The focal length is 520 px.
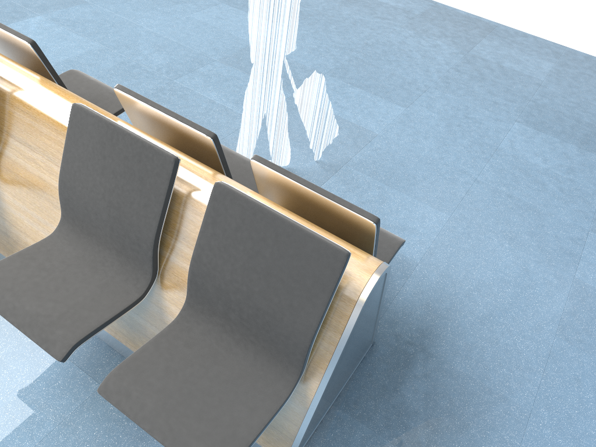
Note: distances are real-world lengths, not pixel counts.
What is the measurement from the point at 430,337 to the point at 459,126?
2.04 metres

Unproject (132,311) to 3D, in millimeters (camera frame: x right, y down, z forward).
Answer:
(-653, 348, 2036)

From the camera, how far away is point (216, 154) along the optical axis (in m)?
1.88

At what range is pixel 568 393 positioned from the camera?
2.29 m

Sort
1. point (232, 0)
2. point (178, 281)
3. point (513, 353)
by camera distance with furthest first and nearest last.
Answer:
point (232, 0)
point (513, 353)
point (178, 281)

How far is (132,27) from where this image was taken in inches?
172

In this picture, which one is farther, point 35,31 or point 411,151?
point 35,31

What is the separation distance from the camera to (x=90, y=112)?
180 cm

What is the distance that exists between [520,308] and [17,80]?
2537 mm

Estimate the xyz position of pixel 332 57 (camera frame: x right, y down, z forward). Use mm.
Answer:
(299, -1431, 4461)

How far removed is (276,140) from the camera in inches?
119

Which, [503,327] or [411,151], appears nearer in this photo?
[503,327]

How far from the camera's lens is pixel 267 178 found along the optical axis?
5.86ft

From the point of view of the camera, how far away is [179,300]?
1.90 m

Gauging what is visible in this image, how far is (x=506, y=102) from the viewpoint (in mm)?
4289

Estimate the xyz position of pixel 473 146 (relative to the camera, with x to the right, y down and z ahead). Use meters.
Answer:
(1.26, -0.55, 3.70)

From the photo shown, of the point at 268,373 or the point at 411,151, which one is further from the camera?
the point at 411,151

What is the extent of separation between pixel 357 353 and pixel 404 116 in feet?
7.70

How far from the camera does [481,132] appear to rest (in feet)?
12.7

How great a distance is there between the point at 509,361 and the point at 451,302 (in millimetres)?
377

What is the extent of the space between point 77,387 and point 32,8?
145 inches

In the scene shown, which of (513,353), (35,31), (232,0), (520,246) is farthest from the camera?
(232,0)

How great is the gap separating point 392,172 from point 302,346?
1.96 m
